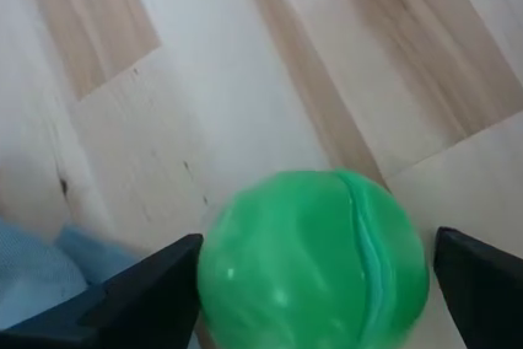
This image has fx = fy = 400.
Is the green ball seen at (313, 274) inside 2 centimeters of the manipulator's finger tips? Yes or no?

No.

